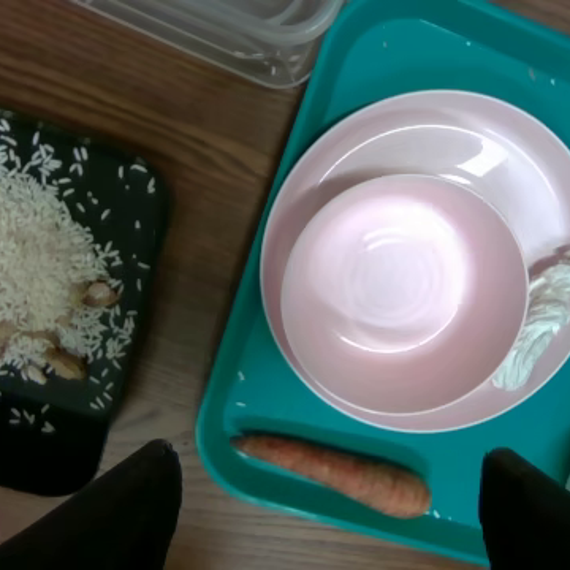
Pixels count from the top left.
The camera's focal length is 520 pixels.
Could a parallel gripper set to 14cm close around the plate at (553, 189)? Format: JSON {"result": false}
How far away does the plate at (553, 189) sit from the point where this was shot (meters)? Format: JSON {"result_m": 0.275}
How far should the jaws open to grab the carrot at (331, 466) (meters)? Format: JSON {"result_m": 0.023}
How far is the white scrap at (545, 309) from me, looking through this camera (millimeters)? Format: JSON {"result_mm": 281}
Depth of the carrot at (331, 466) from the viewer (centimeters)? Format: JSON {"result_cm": 30.1}
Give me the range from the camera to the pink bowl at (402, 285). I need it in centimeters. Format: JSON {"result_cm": 28.8}
